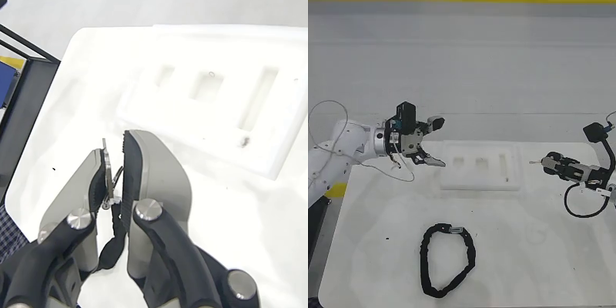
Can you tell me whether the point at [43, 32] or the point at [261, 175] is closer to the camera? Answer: Between the point at [43, 32] and the point at [261, 175], the lens is nearest to the point at [261, 175].
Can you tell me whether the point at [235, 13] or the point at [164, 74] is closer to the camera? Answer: Between the point at [235, 13] and the point at [164, 74], the lens is nearest to the point at [164, 74].
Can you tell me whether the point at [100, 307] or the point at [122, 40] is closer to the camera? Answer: Between the point at [100, 307] and the point at [122, 40], the lens is nearest to the point at [100, 307].
